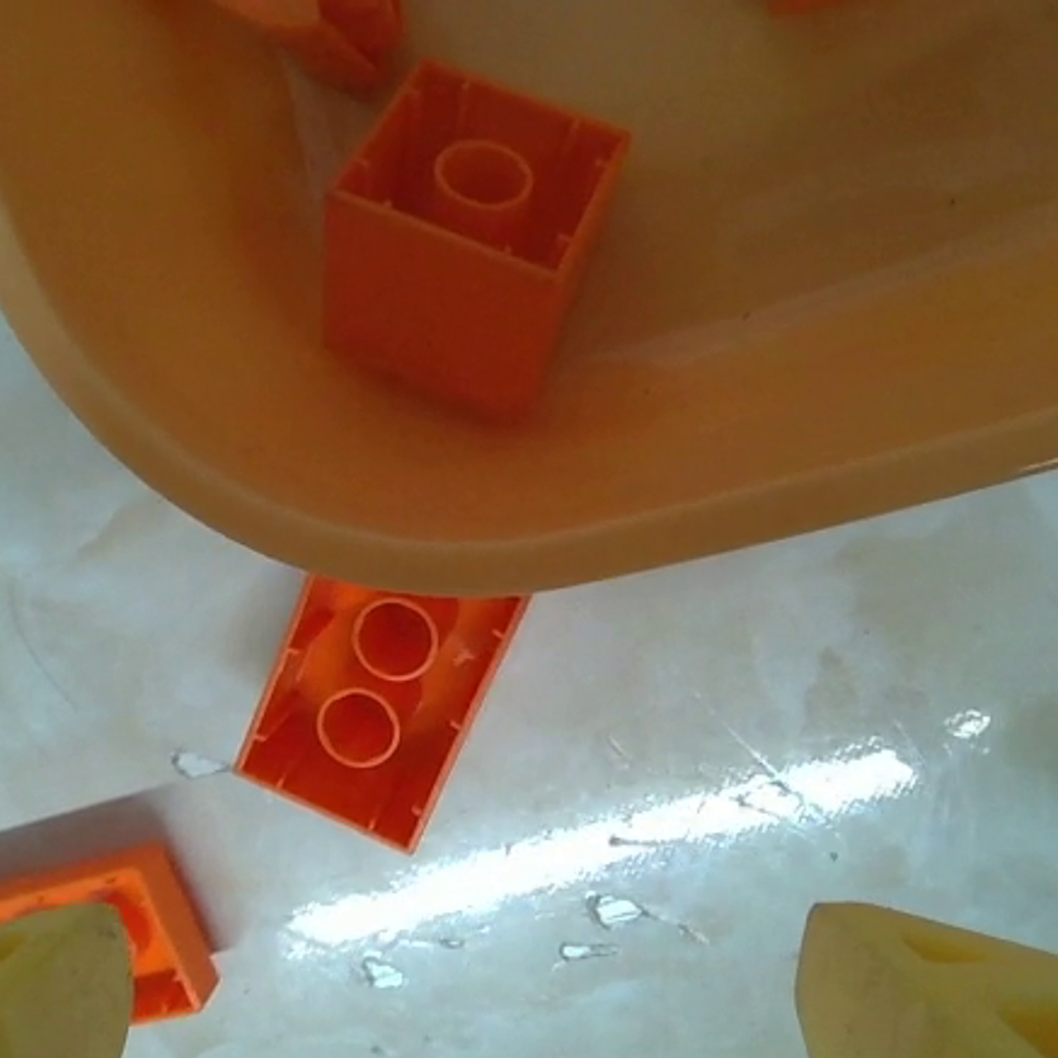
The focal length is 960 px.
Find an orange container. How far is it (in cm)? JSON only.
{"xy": [911, 265], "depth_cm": 13.4}
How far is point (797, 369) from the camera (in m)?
0.13
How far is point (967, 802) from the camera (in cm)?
15.8
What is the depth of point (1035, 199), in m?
0.13
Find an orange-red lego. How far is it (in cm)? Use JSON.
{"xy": [378, 683], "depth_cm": 14.7}
